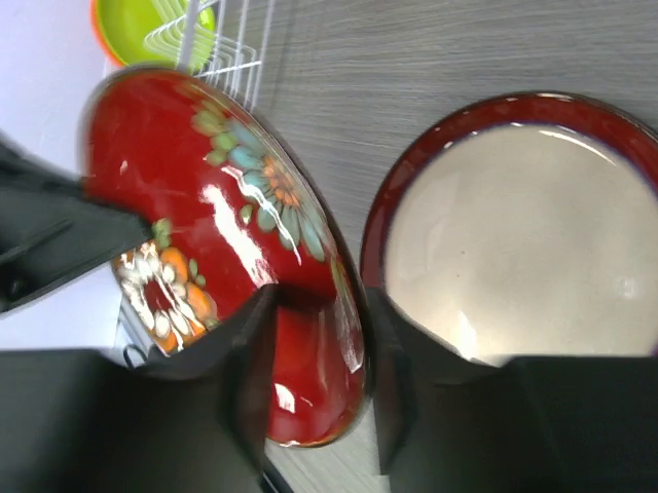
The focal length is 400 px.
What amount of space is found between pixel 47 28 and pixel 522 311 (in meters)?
0.760

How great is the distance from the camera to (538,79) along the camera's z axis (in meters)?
0.240

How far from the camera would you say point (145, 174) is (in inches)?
6.62

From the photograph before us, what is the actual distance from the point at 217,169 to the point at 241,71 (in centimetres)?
42.8

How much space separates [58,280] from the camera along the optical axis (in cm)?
19.2

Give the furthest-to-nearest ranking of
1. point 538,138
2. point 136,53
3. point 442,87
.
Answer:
1. point 136,53
2. point 442,87
3. point 538,138

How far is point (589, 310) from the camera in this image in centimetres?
21.0

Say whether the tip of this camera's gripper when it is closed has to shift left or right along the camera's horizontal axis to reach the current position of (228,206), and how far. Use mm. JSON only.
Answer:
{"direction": "left", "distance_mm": 35}

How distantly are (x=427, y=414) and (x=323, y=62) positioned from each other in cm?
39.4

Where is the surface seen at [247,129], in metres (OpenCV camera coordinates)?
(-0.028, -0.040, 0.137)

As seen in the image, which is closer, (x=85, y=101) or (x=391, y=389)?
(x=391, y=389)

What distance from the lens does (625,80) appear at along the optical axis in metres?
0.207

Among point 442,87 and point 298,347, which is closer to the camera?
point 298,347

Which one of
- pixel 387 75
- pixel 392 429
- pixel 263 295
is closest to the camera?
pixel 392 429

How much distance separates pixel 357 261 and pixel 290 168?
212mm

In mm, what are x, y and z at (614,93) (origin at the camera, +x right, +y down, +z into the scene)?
(150, -80, 210)

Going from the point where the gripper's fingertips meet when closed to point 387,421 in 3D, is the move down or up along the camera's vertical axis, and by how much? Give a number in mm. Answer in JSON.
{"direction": "down", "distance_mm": 25}

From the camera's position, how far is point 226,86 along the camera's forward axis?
0.543 metres

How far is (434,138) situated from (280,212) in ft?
0.562

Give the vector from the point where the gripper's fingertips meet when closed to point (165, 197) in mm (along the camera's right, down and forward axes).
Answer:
(-67, -38, 20)

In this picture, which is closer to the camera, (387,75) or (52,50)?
(387,75)

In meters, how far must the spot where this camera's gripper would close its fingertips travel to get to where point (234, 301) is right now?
0.043

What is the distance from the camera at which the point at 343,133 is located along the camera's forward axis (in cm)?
36.4

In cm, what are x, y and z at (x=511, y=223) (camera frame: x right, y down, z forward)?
(10.8, -1.4, 23.9)

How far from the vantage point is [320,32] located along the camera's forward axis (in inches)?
15.73

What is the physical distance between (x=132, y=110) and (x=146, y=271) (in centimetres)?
8.3

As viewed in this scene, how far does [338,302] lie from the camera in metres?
0.133
